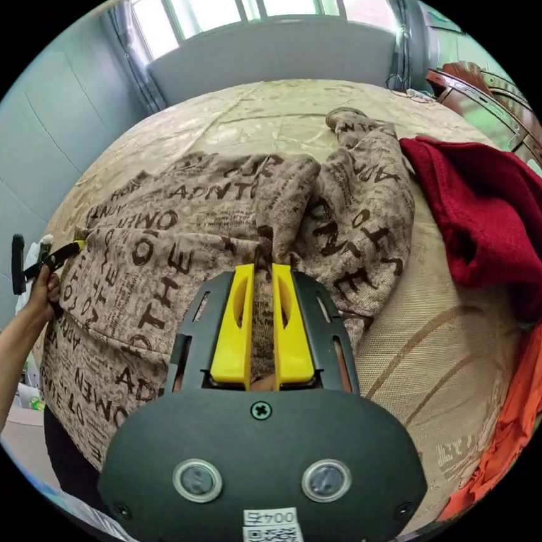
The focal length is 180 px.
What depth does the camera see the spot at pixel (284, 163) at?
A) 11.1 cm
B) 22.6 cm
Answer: B
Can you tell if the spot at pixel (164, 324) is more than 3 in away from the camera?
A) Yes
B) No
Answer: A
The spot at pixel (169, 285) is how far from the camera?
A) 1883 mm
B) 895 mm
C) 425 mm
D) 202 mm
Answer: D
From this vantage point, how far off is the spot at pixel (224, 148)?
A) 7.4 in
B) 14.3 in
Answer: B
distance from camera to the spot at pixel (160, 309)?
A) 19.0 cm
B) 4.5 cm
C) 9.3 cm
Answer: A
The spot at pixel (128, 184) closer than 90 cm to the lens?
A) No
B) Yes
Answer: B
